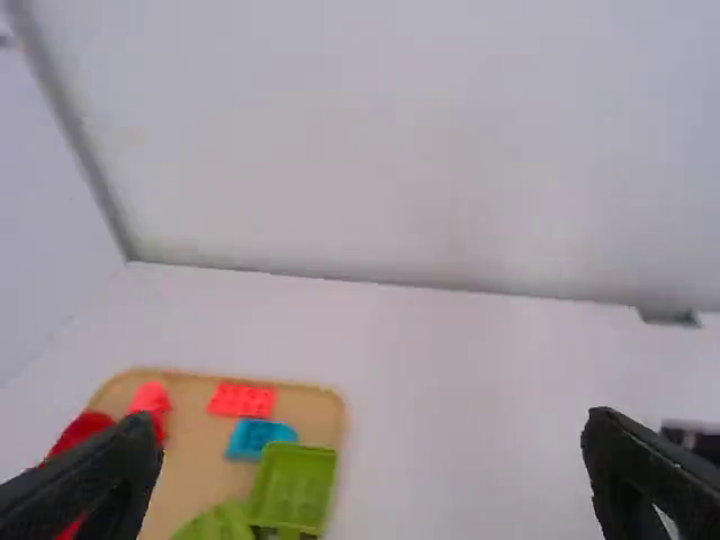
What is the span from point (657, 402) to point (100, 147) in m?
0.729

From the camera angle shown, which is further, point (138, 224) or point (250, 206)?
point (138, 224)

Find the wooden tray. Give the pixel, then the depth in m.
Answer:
(186, 485), 0.389 m

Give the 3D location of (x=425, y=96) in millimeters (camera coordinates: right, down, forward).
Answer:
(59, -189, 464)

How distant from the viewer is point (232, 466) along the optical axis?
0.401 metres

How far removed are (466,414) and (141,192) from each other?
1.711 ft

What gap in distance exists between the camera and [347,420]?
439 mm

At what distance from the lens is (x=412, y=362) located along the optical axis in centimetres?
49.3

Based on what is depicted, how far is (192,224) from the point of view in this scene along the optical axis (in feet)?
2.079

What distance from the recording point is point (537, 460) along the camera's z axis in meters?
0.398

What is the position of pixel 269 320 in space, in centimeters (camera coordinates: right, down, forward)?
(-12.7, 5.8, 55.6)

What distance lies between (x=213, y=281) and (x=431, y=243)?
310mm

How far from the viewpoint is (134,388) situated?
47.4 centimetres

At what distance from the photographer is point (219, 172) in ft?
1.871

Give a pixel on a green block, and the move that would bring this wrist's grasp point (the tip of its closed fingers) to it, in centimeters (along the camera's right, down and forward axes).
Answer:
(295,487), offset (-6.2, 14.1, 26.5)

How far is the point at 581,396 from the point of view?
0.449 metres

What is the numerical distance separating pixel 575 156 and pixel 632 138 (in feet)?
0.184

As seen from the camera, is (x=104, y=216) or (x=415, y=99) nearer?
(x=415, y=99)

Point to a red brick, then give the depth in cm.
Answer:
[242,398], 45.0 cm

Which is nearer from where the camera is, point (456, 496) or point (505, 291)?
point (456, 496)
